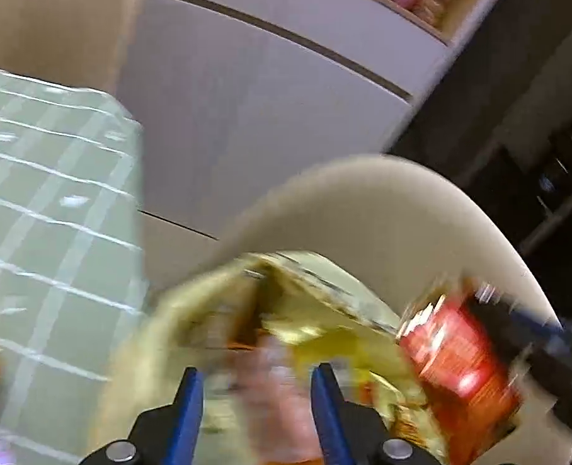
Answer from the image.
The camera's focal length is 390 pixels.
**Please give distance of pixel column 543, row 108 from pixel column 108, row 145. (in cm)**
289.4

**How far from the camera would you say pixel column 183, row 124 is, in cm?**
107.2

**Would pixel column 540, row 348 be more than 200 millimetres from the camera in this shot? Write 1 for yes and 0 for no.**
0

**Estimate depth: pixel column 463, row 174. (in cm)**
269.6

